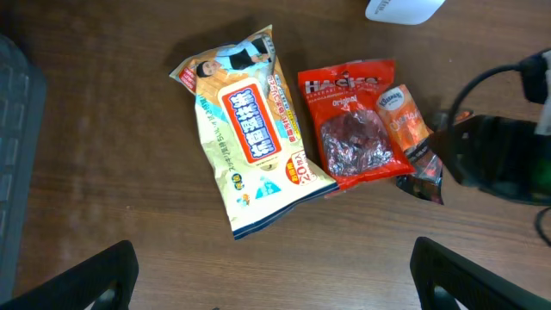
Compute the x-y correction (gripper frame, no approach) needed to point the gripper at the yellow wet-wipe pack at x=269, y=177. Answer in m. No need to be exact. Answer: Left: 0.01m, down: 0.10m.
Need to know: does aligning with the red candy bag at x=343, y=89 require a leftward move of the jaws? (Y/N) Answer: N.
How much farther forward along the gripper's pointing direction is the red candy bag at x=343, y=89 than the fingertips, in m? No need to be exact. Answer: 0.26m.
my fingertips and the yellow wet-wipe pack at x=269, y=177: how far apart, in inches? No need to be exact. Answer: 9in.
